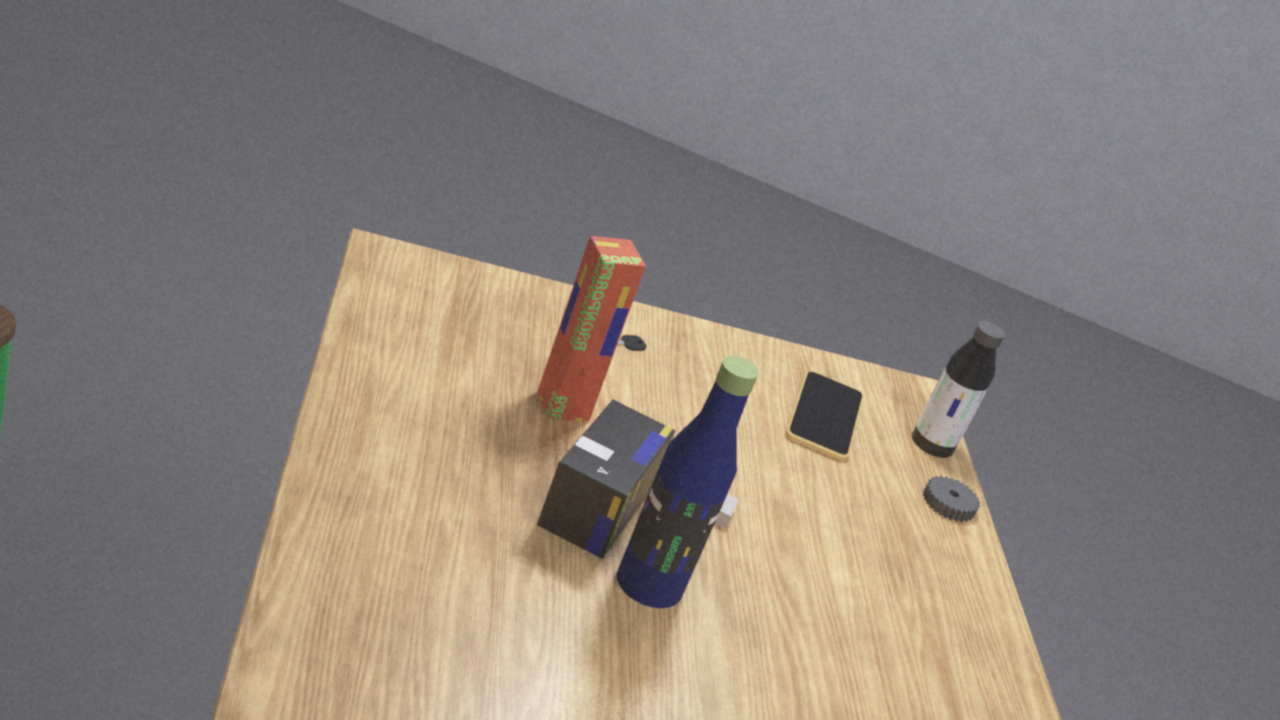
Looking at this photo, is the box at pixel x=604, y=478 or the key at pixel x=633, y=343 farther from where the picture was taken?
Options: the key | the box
the key
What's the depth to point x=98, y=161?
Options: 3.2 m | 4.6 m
3.2 m
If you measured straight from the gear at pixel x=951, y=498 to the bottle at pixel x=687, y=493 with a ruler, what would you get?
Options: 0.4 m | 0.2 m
0.4 m
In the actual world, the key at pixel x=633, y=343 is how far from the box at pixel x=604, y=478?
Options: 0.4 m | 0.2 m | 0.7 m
0.4 m
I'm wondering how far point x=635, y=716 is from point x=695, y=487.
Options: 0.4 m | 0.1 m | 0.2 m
0.2 m
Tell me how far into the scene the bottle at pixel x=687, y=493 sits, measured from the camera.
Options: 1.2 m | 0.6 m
1.2 m
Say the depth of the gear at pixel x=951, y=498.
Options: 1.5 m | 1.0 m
1.5 m
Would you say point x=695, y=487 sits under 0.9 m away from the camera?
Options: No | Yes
No
